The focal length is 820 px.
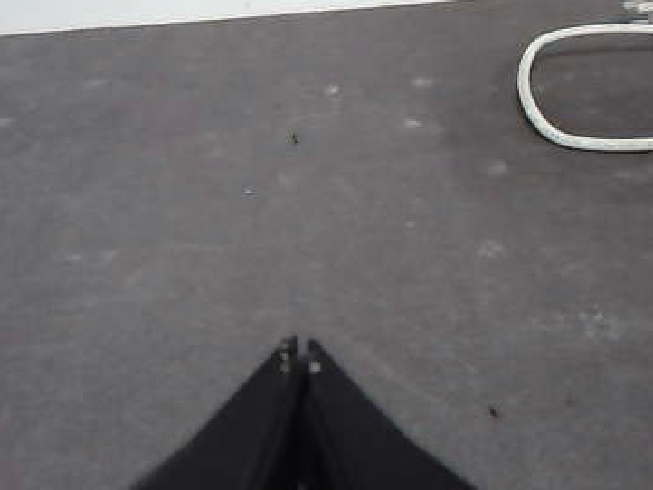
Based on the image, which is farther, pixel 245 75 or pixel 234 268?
pixel 245 75

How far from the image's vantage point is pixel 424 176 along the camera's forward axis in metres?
0.470

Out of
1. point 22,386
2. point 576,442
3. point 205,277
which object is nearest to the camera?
point 576,442

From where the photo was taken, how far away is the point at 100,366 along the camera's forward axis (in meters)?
0.347

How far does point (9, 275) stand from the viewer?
410mm

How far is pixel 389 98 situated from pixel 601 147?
153 millimetres

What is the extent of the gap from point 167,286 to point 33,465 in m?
0.114

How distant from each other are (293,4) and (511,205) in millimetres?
401

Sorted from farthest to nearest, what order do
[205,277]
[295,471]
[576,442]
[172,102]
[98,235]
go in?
[172,102] → [98,235] → [205,277] → [576,442] → [295,471]

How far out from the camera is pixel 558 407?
31.2 centimetres

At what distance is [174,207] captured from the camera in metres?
0.460

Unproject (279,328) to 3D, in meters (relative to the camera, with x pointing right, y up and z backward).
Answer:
(-0.021, -0.036, -0.362)

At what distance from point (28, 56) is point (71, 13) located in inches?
2.84

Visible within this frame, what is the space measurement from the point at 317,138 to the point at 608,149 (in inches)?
6.91

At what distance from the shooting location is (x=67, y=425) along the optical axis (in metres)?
0.319

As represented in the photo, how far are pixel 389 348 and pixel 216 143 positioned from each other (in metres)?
0.233

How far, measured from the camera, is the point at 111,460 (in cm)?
30.4

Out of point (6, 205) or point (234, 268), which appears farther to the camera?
point (6, 205)

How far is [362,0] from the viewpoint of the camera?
0.760m

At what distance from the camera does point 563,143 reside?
1.602 feet

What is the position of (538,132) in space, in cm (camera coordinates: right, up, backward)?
(13.0, 6.9, -50.8)

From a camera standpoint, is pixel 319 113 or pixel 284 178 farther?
pixel 319 113

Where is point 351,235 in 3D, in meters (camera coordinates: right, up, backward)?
(0.013, 0.005, -0.422)
